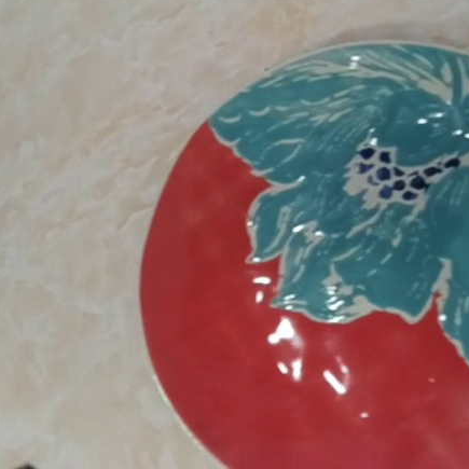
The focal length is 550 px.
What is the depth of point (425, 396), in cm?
21.9
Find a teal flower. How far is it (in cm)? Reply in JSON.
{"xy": [376, 275], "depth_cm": 24.1}
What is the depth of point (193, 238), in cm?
26.2
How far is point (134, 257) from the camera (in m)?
0.29
